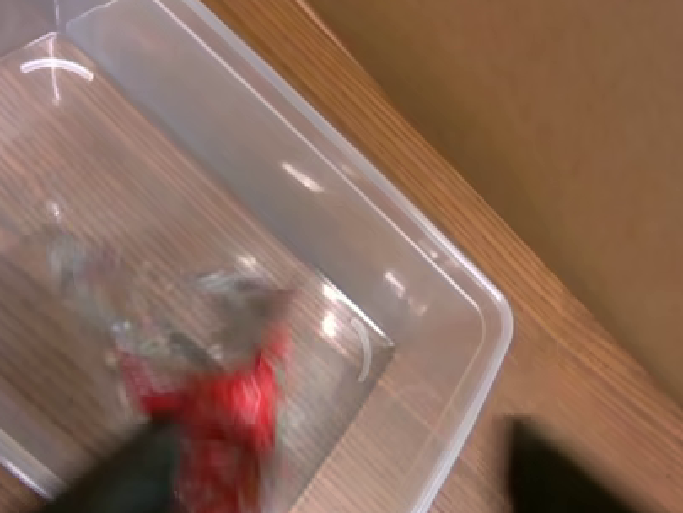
The depth of point (78, 264) is 11.6in.
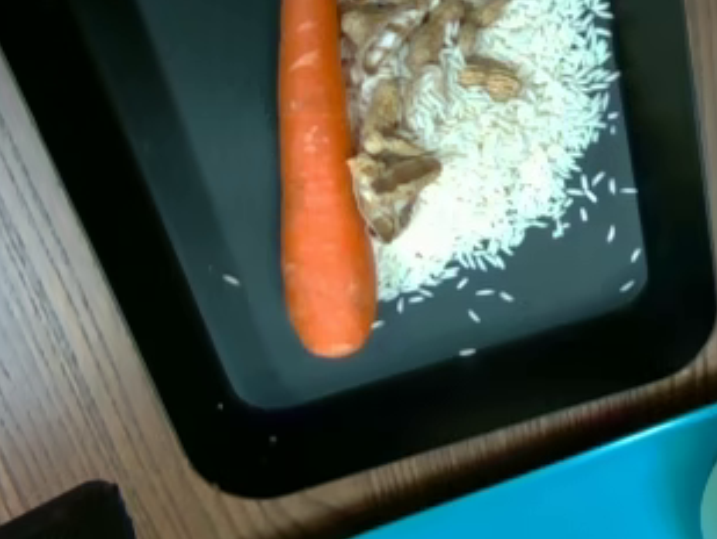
The depth of point (590, 286) is 11.3in.
